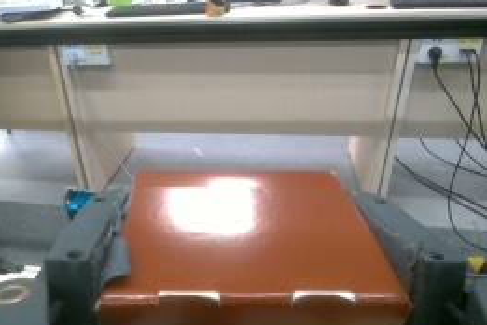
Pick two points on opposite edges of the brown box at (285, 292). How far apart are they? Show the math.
Physical size ≈ 5.0 cm
Edge pixels: (103, 292), (402, 292)
Size in the image = 402 - 103 = 299 px
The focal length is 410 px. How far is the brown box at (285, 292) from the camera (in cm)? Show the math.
Depth = focal length * physical size / size in the image = 410 * 5.0 / 299 = 6.9 cm
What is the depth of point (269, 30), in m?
0.845
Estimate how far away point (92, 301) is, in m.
0.068
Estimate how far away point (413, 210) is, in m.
1.578
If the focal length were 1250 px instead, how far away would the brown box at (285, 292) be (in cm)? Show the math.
Depth = focal length * physical size / size in the image = 1250 * 5.0 / 299 = 20.9 cm
